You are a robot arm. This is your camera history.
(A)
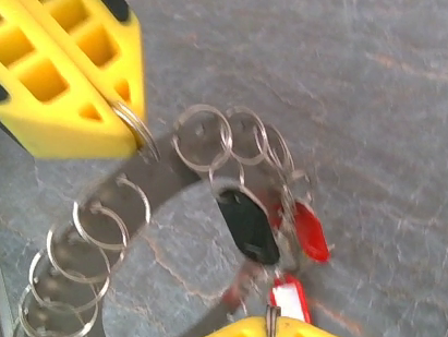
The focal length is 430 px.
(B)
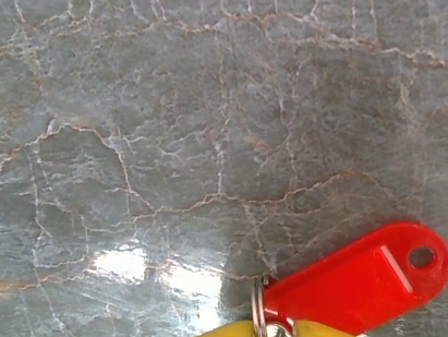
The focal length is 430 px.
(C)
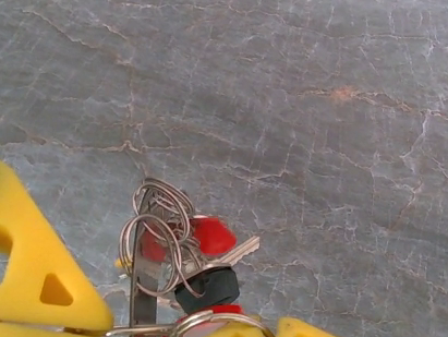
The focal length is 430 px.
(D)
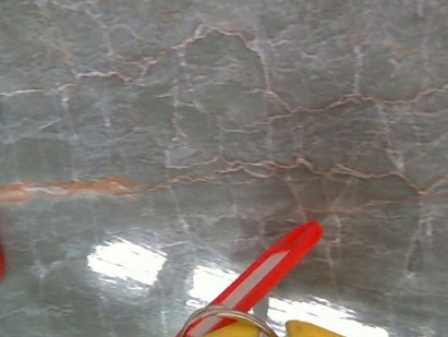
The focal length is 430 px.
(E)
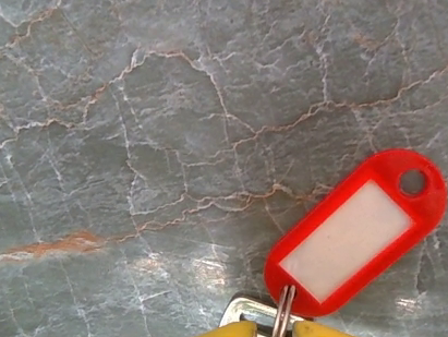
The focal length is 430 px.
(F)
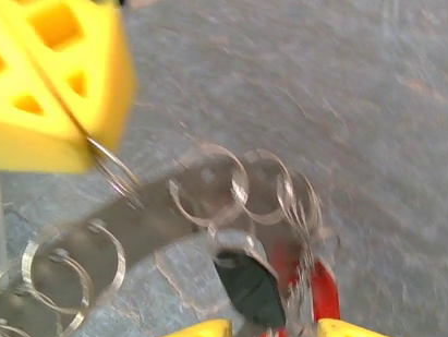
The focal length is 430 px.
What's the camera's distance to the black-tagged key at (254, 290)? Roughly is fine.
14 cm

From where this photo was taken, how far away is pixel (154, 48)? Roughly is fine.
55 cm

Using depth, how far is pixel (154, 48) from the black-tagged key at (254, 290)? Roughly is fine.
46 cm

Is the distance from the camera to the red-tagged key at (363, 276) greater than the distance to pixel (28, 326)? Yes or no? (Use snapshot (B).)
no

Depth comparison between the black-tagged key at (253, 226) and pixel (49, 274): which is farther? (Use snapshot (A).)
the black-tagged key at (253, 226)

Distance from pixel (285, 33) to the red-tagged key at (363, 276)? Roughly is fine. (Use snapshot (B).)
6 cm

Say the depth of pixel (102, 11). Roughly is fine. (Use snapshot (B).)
10 cm

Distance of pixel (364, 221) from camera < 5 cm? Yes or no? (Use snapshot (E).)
no

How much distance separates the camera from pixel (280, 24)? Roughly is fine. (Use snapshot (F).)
53 cm

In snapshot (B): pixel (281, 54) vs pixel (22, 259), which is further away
pixel (22, 259)

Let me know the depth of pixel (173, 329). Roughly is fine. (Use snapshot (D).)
13 cm

